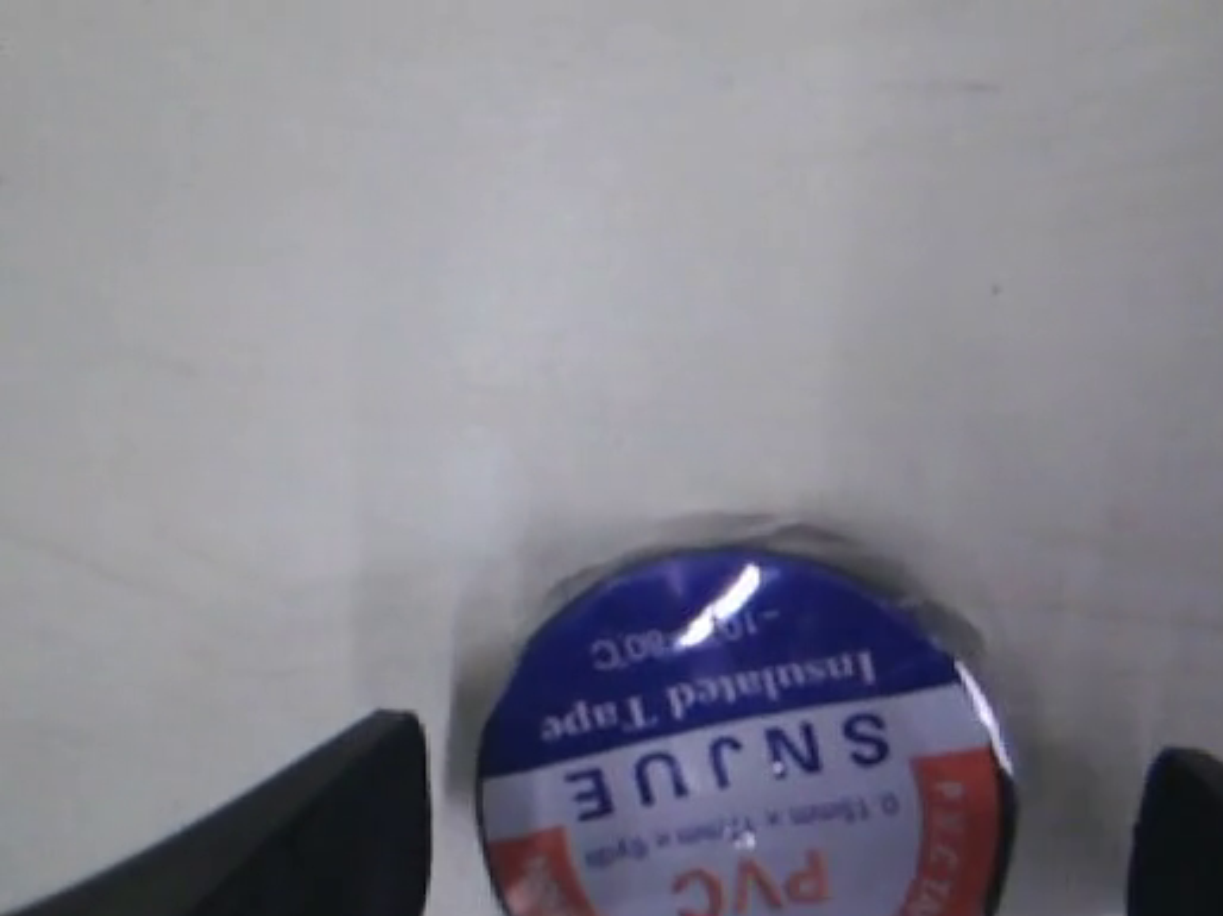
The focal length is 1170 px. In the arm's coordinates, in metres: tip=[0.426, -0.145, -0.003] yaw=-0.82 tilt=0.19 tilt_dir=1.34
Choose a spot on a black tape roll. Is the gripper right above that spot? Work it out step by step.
Black tape roll: pixel (743, 812)
Going straight down, the gripper lands at: (774, 853)
Offset right in the picture ≈ -0.003 m
Offset up in the picture ≈ 0.007 m
Picture right, in the arm's axes = (cos(yaw), sin(yaw)) = (cos(-0.82), sin(-0.82)) = (0.682, -0.731)
Picture up, in the arm's axes = (-sin(yaw), cos(yaw)) = (0.731, 0.682)
Move = offset right × picture right + offset up × picture up = -0.003 × (0.682, -0.731) + 0.007 × (0.731, 0.682) = (0.003, 0.007) m
Goal = tip + move = (0.426, -0.145) + (0.003, 0.007) = (0.429, -0.138) m
Distance to move = √(0.003² + 0.007²) = 0.008 m
Lined up (within 0.02 m)? 0.008 < 0.02, so yes
